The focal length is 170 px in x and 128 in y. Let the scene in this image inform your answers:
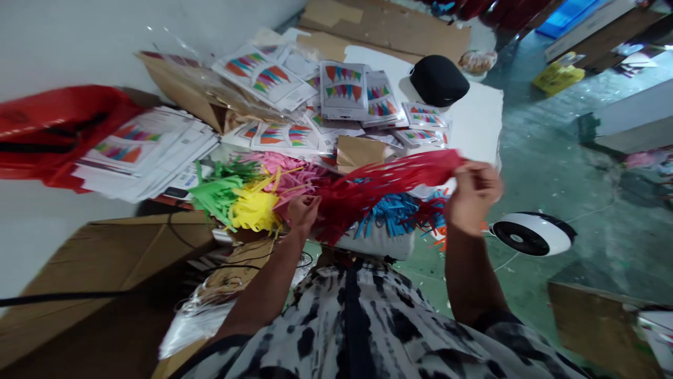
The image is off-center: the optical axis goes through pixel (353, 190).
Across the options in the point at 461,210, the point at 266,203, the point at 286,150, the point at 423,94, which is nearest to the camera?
the point at 461,210

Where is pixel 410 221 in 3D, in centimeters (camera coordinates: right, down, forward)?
(20.0, 14.7, 58.3)

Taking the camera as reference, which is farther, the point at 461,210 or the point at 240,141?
the point at 240,141

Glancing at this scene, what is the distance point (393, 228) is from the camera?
0.572 meters

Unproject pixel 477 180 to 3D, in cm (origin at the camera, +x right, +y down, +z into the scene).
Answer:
(17.9, -2.0, 23.9)

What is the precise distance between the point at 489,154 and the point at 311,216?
836mm

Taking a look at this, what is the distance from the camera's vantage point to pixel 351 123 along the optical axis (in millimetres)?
557

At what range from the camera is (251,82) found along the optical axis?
461 mm

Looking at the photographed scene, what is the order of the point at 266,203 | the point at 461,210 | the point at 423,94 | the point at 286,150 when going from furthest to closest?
1. the point at 423,94
2. the point at 286,150
3. the point at 266,203
4. the point at 461,210

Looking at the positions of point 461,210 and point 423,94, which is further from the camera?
point 423,94

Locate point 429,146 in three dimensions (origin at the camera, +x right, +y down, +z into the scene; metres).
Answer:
(0.283, -0.215, 0.614)

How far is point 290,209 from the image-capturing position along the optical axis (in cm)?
41.5

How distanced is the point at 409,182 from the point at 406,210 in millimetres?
312

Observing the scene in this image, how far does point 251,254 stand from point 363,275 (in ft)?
1.472

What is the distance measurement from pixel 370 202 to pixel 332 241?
0.700ft

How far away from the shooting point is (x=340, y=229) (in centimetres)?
53.3

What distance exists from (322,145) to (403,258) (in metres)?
0.566

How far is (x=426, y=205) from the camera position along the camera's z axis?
1.901 ft

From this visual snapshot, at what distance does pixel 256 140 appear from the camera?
52.4cm

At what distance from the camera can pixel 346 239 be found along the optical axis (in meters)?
0.546

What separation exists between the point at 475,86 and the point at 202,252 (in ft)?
6.696

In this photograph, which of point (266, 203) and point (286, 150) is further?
point (286, 150)

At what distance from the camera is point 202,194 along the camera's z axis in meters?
0.461
